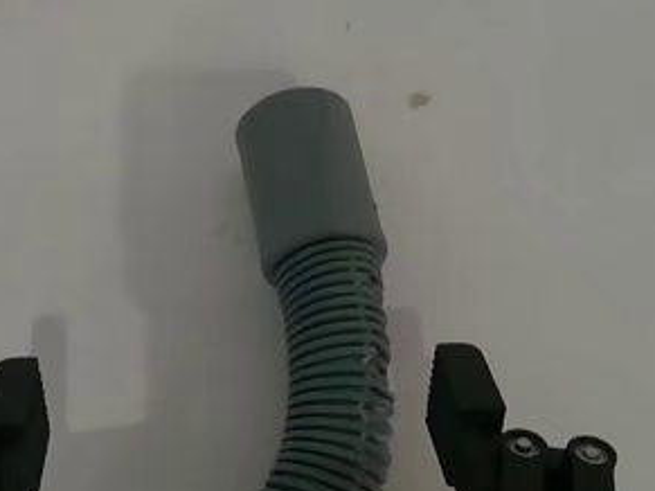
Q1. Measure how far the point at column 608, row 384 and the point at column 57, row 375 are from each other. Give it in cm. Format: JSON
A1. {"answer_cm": 11.5}

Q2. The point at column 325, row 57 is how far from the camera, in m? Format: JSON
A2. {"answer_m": 0.217}

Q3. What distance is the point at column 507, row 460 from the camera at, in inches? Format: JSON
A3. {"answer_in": 6.0}

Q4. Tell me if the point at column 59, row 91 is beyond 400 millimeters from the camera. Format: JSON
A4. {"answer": false}

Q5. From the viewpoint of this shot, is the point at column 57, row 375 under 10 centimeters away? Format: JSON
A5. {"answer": false}

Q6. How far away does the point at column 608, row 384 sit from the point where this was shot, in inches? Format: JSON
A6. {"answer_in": 7.5}

